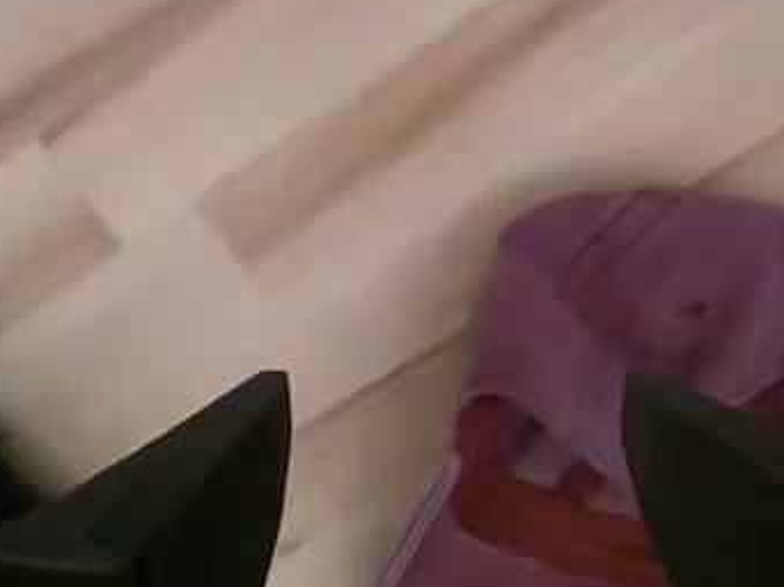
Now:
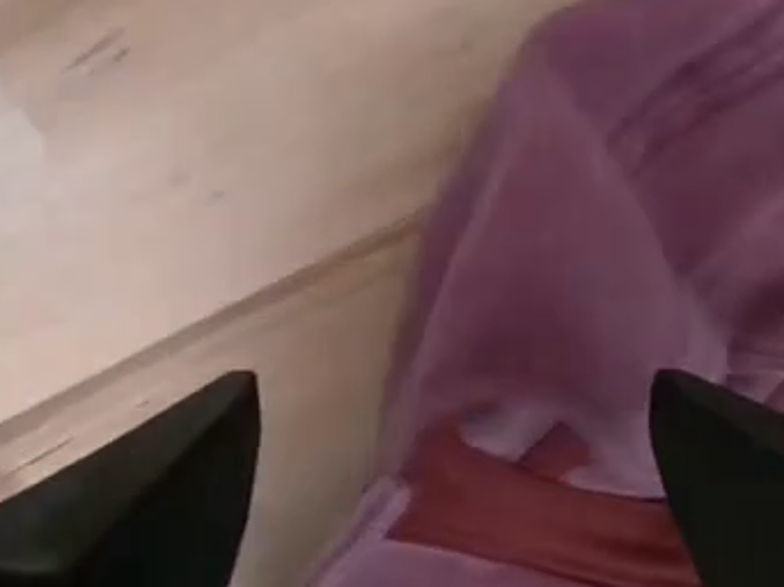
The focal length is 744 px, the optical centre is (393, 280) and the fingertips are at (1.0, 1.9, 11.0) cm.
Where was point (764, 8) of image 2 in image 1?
[625, 201]
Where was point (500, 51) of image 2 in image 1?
[488, 244]
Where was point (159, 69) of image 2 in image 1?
[328, 259]
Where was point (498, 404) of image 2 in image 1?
[526, 440]
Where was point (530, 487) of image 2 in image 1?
[561, 507]
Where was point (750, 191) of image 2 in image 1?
[640, 299]
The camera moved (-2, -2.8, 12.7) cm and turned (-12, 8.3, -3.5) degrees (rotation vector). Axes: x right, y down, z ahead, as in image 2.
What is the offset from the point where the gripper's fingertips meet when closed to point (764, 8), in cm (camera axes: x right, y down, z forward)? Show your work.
Same point in image 1: (625, 201)
Lens distortion: small
With the camera's turn undone = (625, 201) rotated by (12, -8.3, 3.5) degrees = (527, 54)
Disparity in x = 527 - 764 = -237 px
Pixels from centre = 527 - 393 = 134 px
Depth = (focal length * move right - pixels from centre * move ahead) / disparity = (744 * (-2) - 134 * 12.7) / (-237) = (-1488 - 1701.8) / (-237) = -3189.8 / (-237) = 13.5 cm
Right of the camera = (x - centre x) * depth / focal length = (764 - 393) * 13.5 / 744 = 6.7 cm
Down from the camera = (y - centre y) * depth / focal length = (8 - 280) * 13.5 / 744 = -4.9 cm
Offset = (right, down, depth) - fingertips = (6.7, -4.9, 13.5) - (1.0, 1.9, 11.0) = (5.7, -6.8, 2.5) cm
Between the fingers? no
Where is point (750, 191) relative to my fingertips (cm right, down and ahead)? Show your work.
Same point in image 1: (640, 299)
Lens distortion: small
With the camera's turn undone = (640, 299) rotated by (12, -8.3, 3.5) degrees = (531, 155)
Disparity in x = 531 - 750 = -219 px
Pixels from centre = 531 - 393 = 138 px
Depth = (focal length * move right - pixels from centre * move ahead) / disparity = (744 * (-2) - 138 * 12.7) / (-219) = (-1488 - 1752.6) / (-219) = -3240.6 / (-219) = 14.8 cm
Right of the camera = (x - centre x) * depth / focal length = (750 - 393) * 14.8 / 744 = 7.1 cm
Down from the camera = (y - centre y) * depth / focal length = (191 - 280) * 14.8 / 744 = -1.8 cm
Offset = (right, down, depth) - fingertips = (7.1, -1.8, 14.8) - (1.0, 1.9, 11.0) = (6.1, -3.7, 3.8) cm
Between the fingers? no
